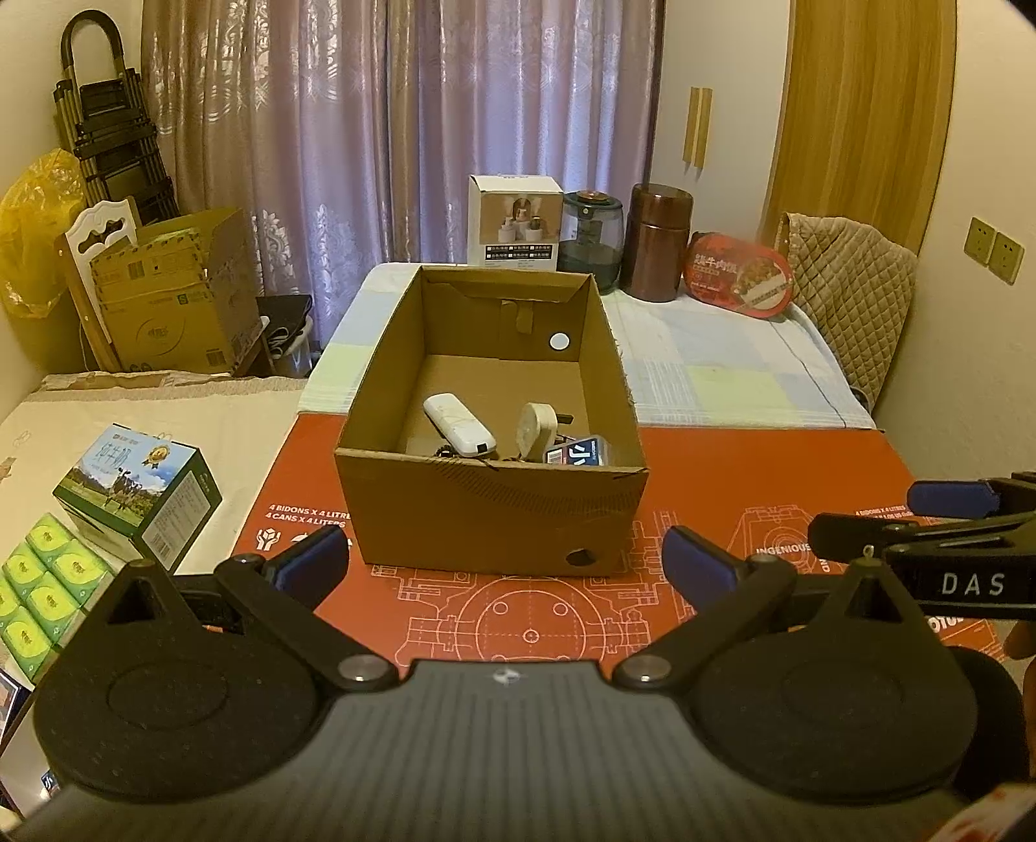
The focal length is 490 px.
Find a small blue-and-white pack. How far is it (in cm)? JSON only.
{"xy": [577, 452], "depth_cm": 38.9}
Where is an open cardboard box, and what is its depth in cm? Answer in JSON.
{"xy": [480, 512], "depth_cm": 32.9}
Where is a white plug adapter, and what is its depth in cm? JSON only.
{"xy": [539, 428], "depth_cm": 41.9}
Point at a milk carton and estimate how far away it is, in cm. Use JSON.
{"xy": [140, 493], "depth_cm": 58.6}
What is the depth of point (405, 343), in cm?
50.8
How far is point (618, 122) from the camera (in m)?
1.393
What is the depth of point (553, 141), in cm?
140.7
